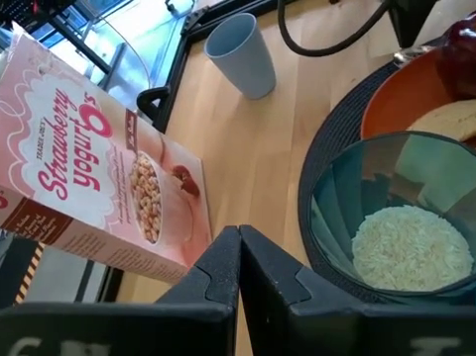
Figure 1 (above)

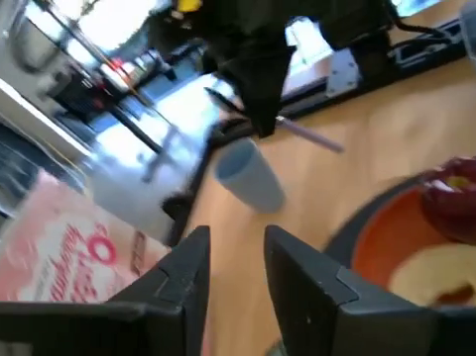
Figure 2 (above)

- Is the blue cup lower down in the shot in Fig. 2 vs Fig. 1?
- Yes.
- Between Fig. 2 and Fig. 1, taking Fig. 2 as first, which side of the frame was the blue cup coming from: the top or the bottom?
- The bottom.
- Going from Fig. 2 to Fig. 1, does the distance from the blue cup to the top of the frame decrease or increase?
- Decrease.
